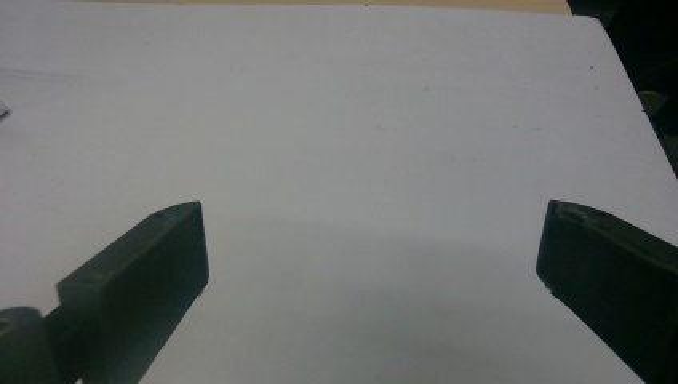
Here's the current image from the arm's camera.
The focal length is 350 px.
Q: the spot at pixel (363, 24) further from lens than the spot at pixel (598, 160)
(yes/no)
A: Yes
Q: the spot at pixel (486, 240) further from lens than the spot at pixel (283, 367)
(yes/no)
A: Yes
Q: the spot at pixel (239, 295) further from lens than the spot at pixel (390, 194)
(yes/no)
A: No
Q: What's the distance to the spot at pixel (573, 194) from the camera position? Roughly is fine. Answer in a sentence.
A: The spot at pixel (573, 194) appears at a camera distance of 19 cm.
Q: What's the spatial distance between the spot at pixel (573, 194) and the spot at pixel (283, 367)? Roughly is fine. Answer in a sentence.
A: The distance separating the spot at pixel (573, 194) and the spot at pixel (283, 367) is roughly 17 cm.
